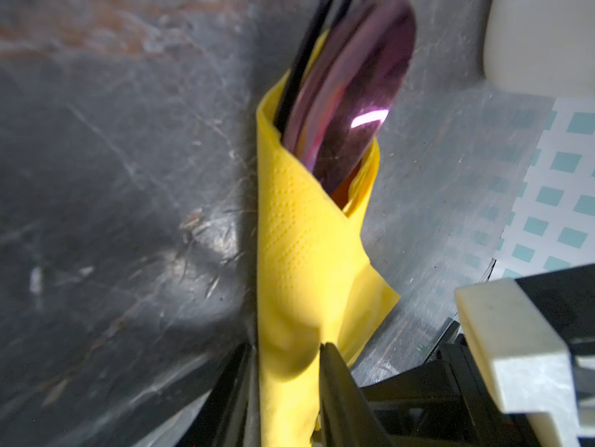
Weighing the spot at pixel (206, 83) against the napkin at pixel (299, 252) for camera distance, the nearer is the spot at pixel (206, 83).
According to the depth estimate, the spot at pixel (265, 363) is 10 centimeters from the camera.
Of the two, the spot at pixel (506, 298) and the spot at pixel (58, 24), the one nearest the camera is the spot at pixel (58, 24).
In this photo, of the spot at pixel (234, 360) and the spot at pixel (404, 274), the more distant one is the spot at pixel (404, 274).
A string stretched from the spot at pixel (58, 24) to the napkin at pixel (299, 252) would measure 7 centimeters.
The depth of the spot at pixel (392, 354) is 25 centimeters.
